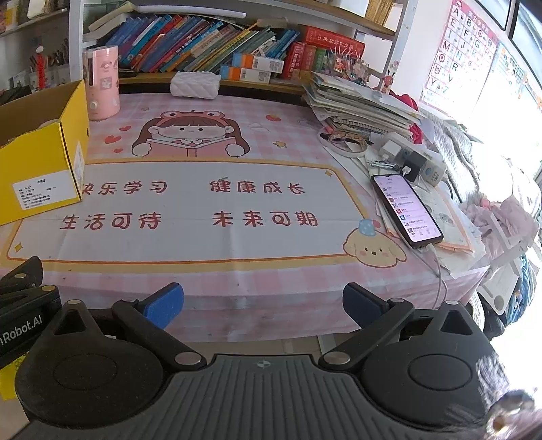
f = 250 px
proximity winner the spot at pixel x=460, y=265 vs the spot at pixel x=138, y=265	The spot at pixel x=138, y=265
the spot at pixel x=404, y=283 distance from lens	11.1 inches
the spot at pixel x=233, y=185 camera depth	13.7 inches
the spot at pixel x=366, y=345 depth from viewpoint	2.4 inches
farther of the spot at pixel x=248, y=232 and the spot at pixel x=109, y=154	The spot at pixel x=109, y=154
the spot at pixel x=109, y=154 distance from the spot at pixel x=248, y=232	10.7 inches
